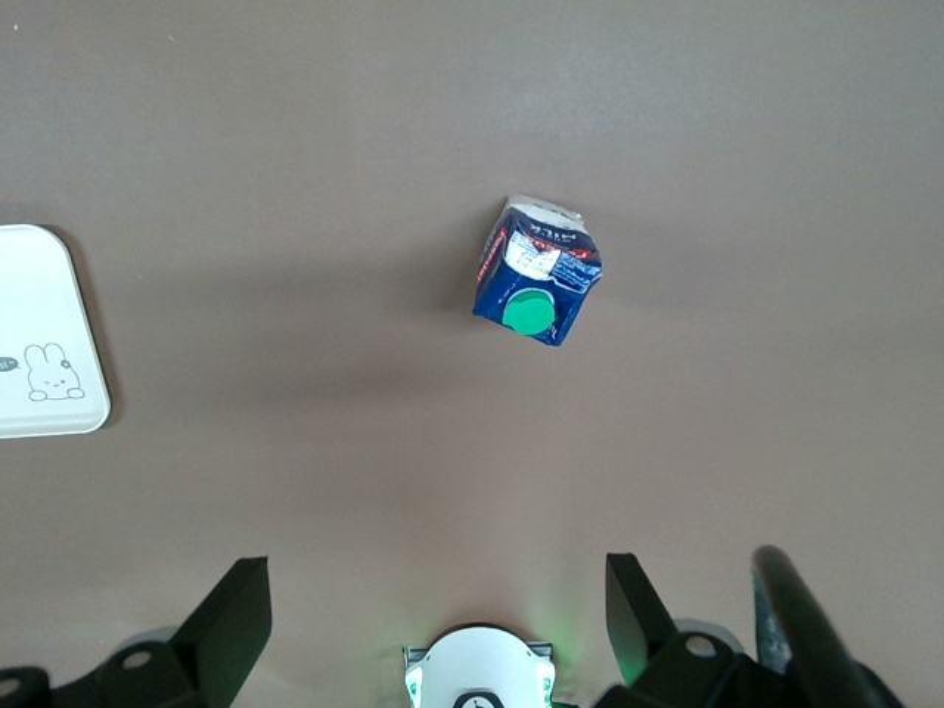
Q: How should I move, left or right, to get my gripper in line with the round green cap?
1: right
2: left
A: 1: right
Q: How far forward of the tool tip is the round green cap, along the tool axis?
1: 0.22m
2: 0.36m
A: 1: 0.22m
